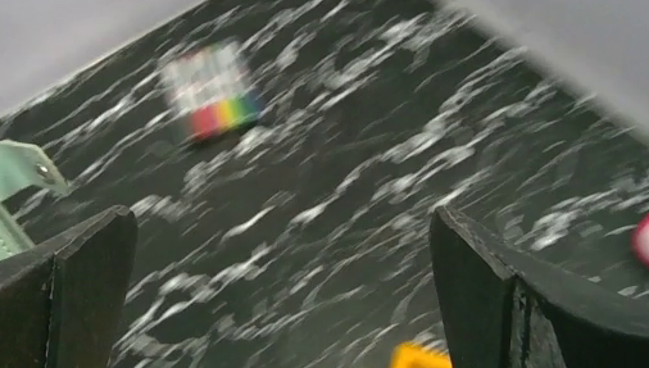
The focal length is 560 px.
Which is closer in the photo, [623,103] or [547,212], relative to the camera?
[547,212]

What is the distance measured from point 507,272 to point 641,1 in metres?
0.610

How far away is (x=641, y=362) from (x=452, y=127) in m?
0.626

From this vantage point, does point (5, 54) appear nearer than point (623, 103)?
No

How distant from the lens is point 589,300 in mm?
83

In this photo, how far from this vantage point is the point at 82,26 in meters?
0.762

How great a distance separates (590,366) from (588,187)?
0.602 m

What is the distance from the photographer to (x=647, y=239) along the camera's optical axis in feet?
1.798

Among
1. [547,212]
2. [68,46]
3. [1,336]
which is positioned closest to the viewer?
[1,336]

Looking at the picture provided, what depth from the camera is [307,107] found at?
69.5cm

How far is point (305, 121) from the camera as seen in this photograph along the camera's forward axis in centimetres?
68.4

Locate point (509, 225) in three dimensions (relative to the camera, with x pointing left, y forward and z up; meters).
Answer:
(-0.196, 0.597, -0.043)

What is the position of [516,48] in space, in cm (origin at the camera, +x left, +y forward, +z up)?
(-25.1, 72.6, 17.9)

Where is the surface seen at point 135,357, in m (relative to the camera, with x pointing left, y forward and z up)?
(0.185, 0.546, -0.168)

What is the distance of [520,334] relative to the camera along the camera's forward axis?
90mm

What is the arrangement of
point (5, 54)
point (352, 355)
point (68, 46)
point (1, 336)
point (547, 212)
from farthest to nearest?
point (68, 46) > point (5, 54) > point (547, 212) > point (352, 355) > point (1, 336)

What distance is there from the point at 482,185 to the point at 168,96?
406mm

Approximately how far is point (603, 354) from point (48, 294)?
3.38 inches

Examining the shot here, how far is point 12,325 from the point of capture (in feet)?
0.280

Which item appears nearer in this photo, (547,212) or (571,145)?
(547,212)

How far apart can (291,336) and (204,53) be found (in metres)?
0.397

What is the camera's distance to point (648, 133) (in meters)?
0.645

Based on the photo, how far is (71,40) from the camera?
761 millimetres
